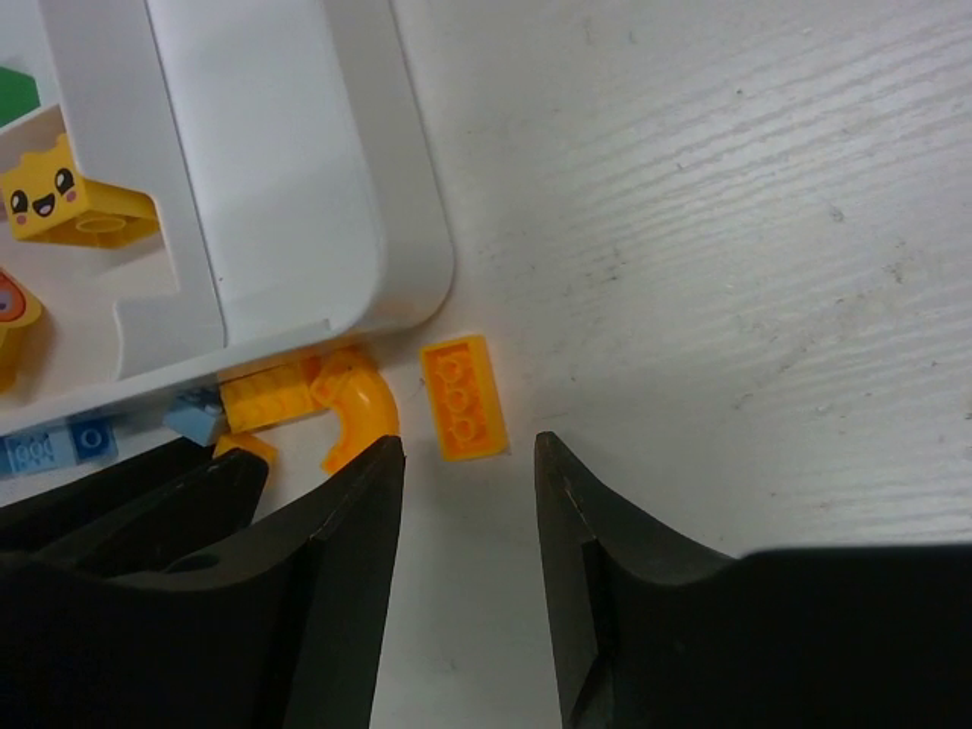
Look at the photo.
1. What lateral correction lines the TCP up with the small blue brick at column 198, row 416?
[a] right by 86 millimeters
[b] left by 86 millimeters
b
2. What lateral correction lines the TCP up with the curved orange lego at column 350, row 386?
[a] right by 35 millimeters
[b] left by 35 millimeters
b
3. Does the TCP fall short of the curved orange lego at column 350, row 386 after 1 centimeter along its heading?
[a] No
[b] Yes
b
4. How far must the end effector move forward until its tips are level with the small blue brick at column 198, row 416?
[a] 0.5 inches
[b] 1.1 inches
b
